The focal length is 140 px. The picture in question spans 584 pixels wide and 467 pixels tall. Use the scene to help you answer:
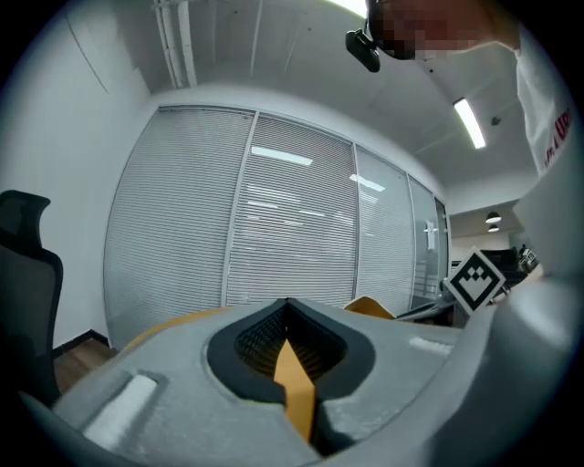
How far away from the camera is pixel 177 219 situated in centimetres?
79.7

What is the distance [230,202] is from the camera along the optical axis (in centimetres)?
92.3

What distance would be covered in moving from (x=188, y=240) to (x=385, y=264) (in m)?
1.806

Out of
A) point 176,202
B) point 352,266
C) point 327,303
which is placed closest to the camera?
point 176,202

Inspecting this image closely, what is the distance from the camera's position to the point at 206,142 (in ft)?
2.995

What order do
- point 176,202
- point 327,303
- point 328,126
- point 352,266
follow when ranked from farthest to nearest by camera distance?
point 328,126 > point 352,266 > point 327,303 > point 176,202

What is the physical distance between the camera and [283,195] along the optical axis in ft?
3.438

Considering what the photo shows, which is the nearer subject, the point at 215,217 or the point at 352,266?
the point at 215,217

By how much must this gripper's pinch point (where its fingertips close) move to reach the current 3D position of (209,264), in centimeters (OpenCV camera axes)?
(-56.1, 16.4, 72.3)

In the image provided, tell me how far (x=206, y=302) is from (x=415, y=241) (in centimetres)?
242.3

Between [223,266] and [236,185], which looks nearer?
[223,266]

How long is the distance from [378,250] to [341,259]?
1.589 feet

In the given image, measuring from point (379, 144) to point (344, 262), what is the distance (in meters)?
1.721

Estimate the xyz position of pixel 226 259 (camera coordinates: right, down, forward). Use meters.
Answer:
(-0.437, 0.186, 0.865)

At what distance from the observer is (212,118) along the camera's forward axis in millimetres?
945

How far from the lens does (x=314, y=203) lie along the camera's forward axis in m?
1.120

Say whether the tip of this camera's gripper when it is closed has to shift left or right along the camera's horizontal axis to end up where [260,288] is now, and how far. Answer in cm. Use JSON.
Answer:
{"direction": "left", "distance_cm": 22.9}

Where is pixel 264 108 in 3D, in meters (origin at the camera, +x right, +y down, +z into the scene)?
(-0.273, -1.214, 1.076)

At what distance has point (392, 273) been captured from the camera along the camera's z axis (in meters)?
1.327

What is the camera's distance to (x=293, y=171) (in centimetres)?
109.9

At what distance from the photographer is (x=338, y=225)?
3.826ft

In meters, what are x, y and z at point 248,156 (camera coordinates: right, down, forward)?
(-0.347, -0.608, 1.000)

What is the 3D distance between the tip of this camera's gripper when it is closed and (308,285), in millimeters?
994

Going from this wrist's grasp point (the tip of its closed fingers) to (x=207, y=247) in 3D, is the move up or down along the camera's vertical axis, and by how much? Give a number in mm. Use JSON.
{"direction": "down", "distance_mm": 54}

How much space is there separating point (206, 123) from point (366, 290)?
85.02 inches

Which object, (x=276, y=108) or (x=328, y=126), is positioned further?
(x=328, y=126)

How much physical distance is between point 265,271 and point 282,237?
271mm
